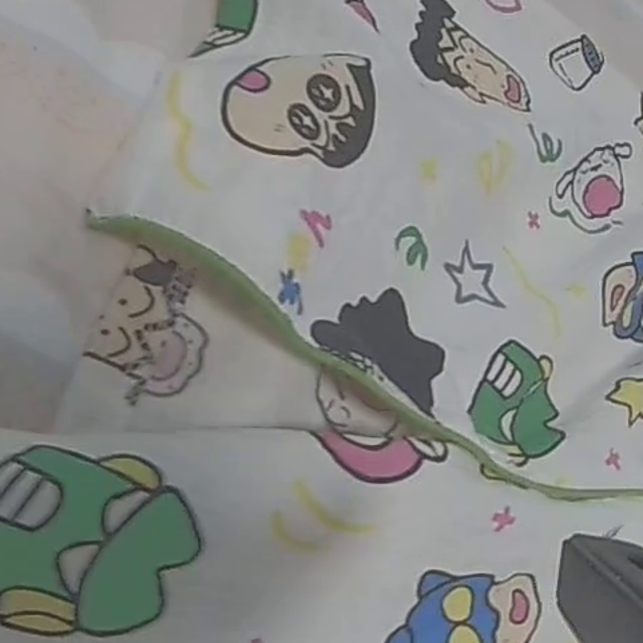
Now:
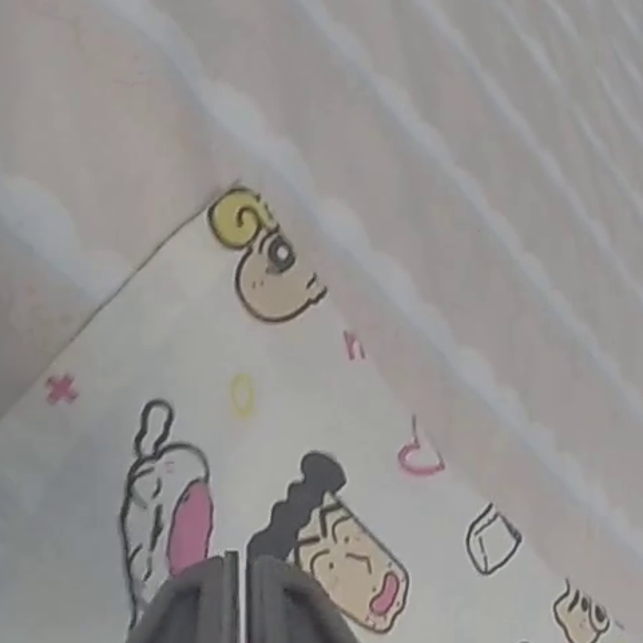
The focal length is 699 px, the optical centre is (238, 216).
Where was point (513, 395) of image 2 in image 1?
out of view
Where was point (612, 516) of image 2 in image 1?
out of view
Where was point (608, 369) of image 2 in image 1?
out of view
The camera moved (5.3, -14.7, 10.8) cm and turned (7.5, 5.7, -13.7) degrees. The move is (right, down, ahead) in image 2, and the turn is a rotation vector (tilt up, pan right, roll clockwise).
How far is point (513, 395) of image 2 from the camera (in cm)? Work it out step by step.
Same point in image 1: out of view, so can't triangulate
Depth: about 28.1 cm
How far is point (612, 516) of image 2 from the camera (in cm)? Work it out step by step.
Same point in image 1: out of view, so can't triangulate
Depth: about 30.8 cm
